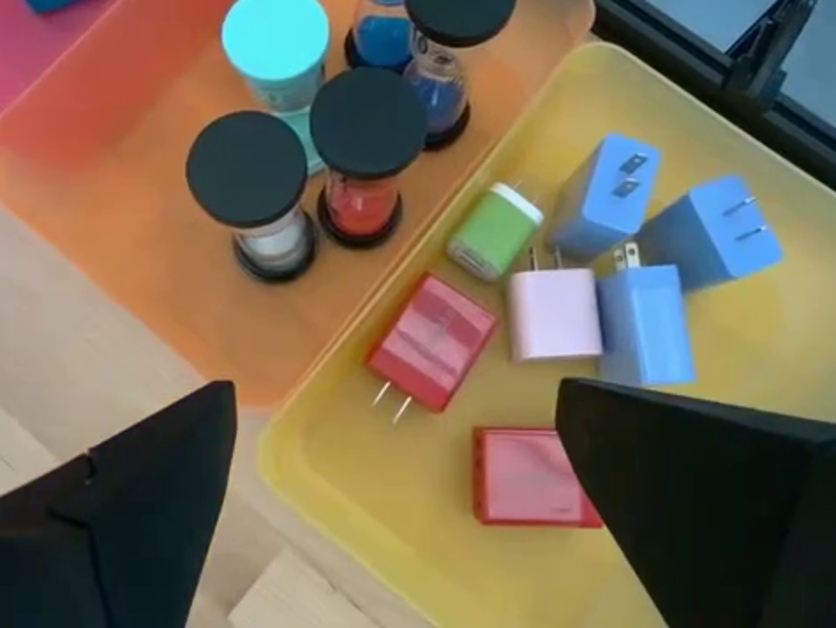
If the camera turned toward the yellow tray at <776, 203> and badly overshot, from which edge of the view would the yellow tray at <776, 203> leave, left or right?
left
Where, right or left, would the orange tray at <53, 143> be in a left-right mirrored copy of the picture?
right
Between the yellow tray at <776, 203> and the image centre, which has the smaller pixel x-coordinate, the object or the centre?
the centre
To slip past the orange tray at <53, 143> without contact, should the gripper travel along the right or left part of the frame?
right
